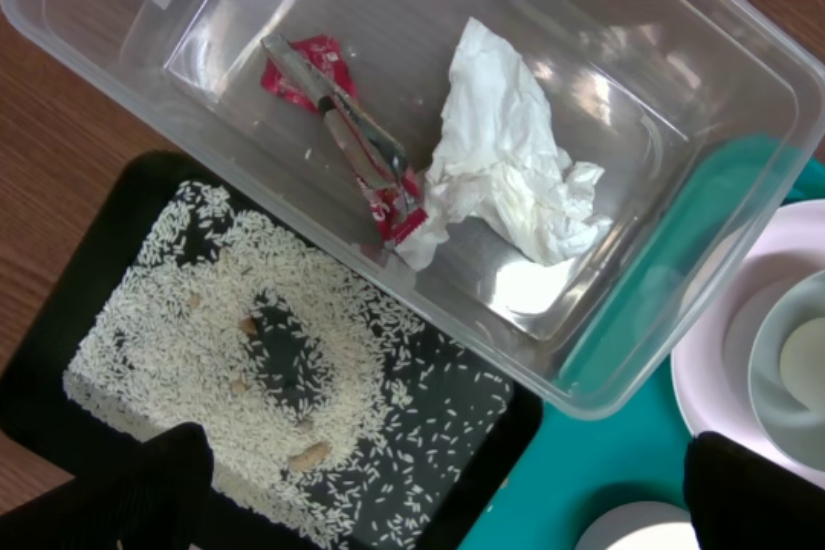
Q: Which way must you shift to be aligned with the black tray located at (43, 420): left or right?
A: Left.
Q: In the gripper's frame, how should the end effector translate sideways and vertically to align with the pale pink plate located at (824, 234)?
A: 23.3 cm right / 3.9 cm down.
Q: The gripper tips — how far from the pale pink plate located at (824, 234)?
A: 32.1 cm.
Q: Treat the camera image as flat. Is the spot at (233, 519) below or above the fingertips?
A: Below.
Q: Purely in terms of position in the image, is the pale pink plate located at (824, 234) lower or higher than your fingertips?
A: Higher.
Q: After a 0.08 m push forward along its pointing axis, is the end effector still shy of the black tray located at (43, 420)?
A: Yes.
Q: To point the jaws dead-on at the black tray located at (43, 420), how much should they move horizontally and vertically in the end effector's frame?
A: 25.9 cm left / 14.8 cm down.
